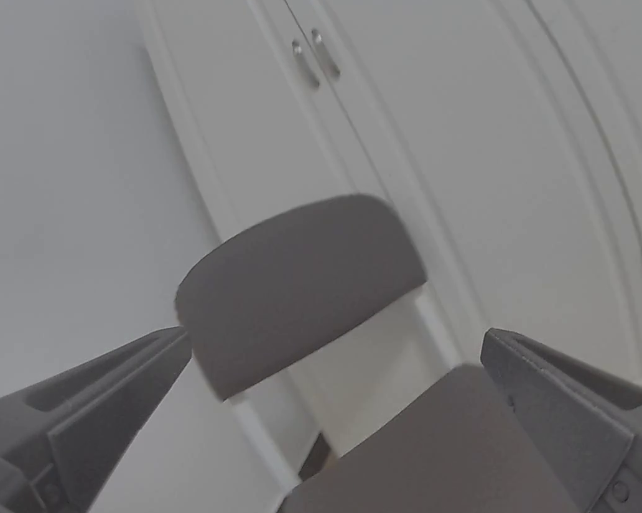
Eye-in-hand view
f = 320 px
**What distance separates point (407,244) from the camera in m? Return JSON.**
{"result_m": 0.544}

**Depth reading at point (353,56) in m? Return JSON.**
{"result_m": 0.518}

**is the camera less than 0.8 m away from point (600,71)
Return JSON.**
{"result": true}

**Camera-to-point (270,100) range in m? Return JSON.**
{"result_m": 0.603}

